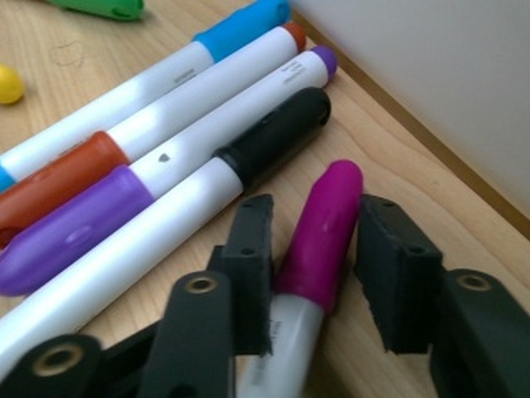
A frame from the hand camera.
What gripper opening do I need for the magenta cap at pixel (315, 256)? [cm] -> It measures about 1.4 cm.
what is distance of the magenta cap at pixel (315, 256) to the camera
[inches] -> Depth: 3.3 in.
